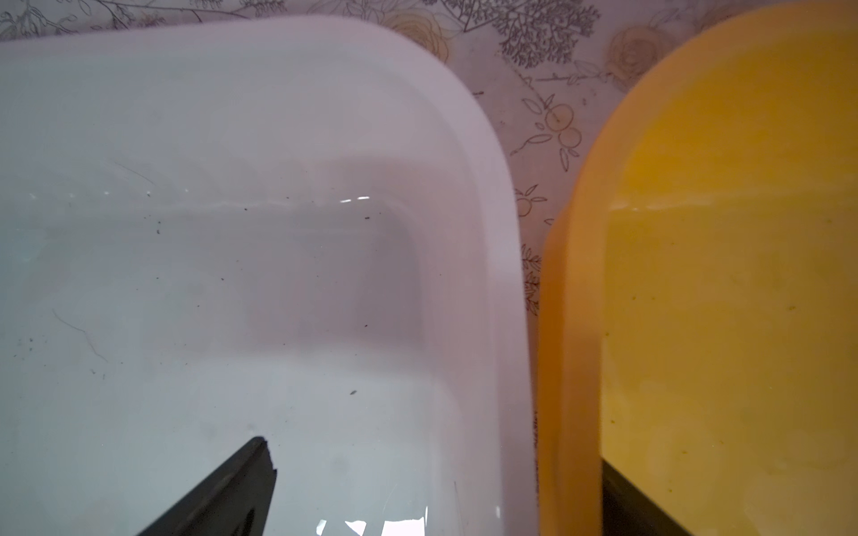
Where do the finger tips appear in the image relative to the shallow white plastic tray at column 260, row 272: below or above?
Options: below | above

below

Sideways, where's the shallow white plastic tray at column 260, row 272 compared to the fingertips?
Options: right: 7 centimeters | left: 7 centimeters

left: 7 centimeters

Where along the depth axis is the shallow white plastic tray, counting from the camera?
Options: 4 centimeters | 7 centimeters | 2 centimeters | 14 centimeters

14 centimeters

